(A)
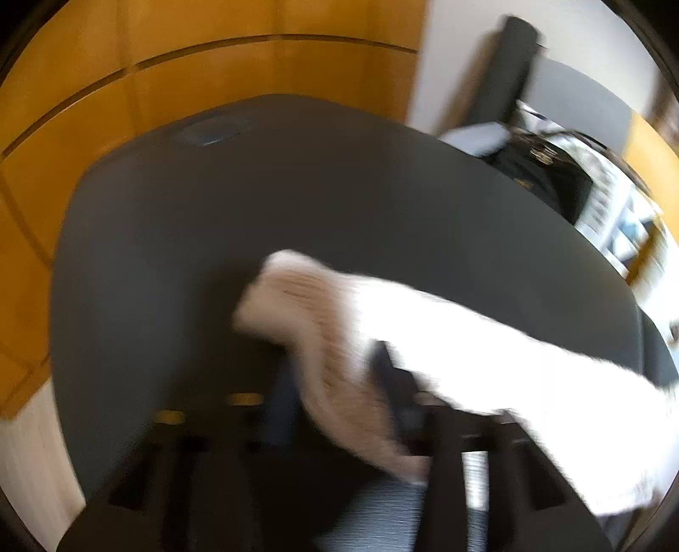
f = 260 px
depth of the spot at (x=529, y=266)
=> 176 mm
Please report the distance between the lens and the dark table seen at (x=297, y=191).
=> 198 mm
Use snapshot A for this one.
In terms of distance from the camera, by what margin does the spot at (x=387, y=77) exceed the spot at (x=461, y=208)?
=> 549 mm
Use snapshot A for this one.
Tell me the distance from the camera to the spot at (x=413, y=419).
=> 71 mm
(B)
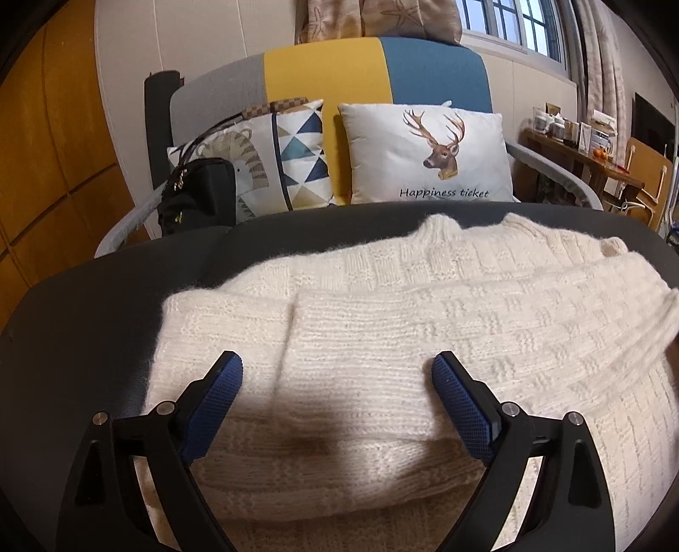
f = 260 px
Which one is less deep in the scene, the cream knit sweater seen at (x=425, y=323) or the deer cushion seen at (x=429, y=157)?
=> The cream knit sweater
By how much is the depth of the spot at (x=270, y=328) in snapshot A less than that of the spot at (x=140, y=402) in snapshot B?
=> 24 mm
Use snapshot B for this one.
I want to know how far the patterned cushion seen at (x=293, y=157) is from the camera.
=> 618 mm
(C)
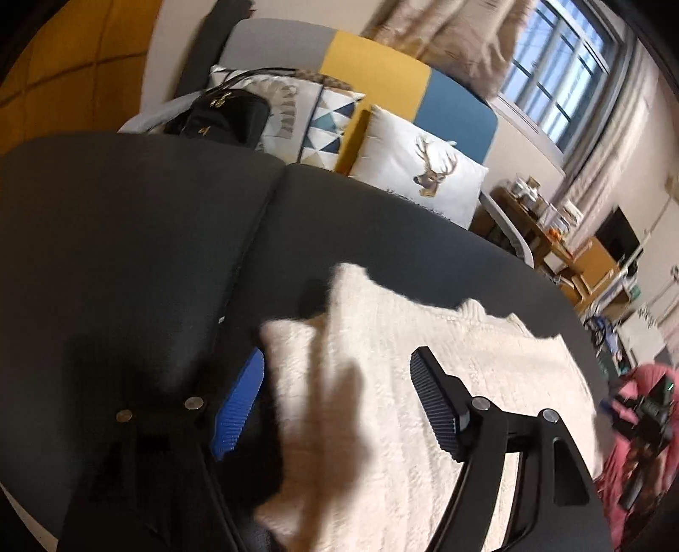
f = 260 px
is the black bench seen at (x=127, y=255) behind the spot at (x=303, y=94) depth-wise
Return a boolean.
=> False
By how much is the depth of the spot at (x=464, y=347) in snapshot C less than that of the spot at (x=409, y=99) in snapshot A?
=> 729 mm
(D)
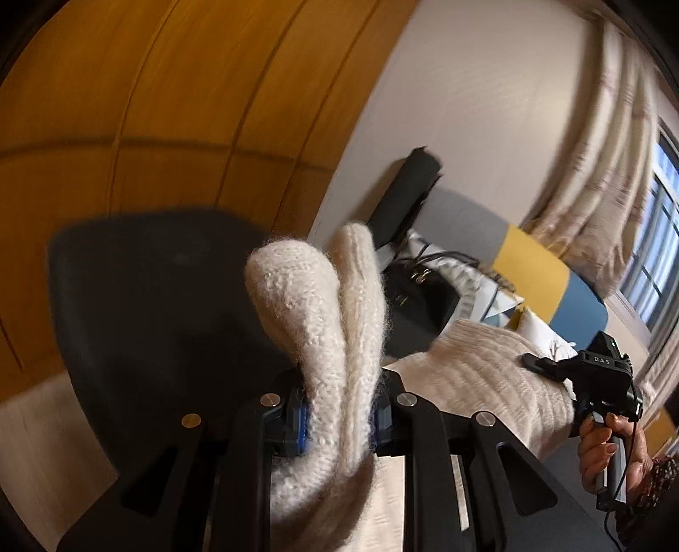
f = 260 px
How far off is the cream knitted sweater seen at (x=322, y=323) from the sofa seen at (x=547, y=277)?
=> 1186 mm
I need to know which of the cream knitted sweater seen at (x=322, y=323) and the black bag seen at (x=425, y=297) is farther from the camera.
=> The black bag
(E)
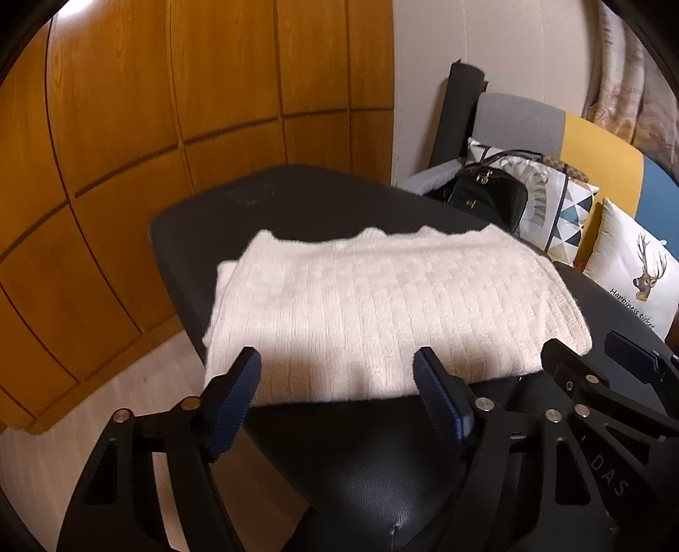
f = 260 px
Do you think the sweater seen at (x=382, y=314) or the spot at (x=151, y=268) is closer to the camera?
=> The sweater seen at (x=382, y=314)
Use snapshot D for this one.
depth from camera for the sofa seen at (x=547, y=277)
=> 846 mm
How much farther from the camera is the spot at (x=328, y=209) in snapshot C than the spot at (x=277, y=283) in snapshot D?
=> 233 mm
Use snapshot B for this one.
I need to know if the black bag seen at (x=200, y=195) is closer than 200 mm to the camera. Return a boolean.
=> False
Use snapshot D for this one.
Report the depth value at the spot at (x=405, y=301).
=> 848 mm
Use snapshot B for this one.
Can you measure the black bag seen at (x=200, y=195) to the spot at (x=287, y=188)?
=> 230 mm
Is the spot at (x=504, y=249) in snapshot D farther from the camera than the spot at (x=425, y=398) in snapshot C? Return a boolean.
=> True
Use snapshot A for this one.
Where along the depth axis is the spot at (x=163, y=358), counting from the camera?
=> 106 mm
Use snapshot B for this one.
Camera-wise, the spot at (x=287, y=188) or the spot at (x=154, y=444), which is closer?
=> The spot at (x=154, y=444)
